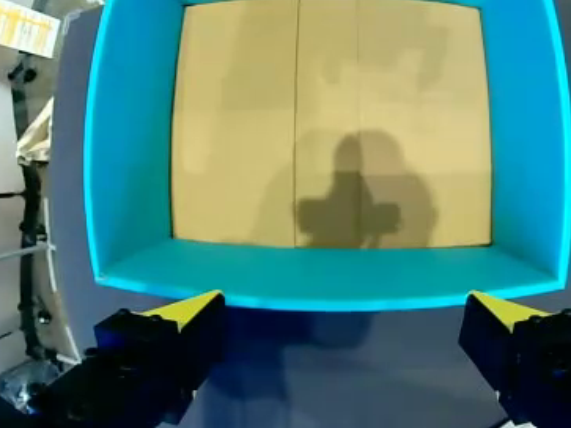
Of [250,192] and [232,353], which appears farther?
[232,353]

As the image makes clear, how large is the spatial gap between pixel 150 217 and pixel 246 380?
23.1 centimetres

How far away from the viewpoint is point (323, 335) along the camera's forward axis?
364mm

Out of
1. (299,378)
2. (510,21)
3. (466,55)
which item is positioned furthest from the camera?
(299,378)

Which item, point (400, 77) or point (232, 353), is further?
point (232, 353)

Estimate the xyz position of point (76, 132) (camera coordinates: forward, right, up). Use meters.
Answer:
(0.397, -0.304, 0.100)

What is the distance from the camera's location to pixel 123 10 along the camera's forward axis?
23.5 centimetres

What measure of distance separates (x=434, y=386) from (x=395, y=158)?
0.289 m

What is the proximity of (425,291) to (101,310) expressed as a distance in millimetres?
434

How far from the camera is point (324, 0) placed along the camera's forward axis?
310 mm

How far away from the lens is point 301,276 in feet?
0.853

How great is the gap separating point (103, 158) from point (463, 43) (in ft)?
1.231

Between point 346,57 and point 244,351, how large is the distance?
358mm

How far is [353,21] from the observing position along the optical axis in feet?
1.011

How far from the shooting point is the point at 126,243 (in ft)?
0.933

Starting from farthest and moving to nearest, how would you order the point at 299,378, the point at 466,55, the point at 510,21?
1. the point at 299,378
2. the point at 466,55
3. the point at 510,21

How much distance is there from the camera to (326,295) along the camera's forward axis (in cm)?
22.2

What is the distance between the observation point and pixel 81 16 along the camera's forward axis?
0.382m

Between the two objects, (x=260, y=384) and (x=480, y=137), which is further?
(x=260, y=384)

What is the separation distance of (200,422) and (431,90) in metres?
0.539

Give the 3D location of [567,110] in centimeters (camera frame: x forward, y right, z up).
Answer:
(16.5, 19.8, 6.9)

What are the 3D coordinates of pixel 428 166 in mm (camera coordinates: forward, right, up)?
(315, 146, 48)

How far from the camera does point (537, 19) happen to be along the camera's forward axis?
172 mm
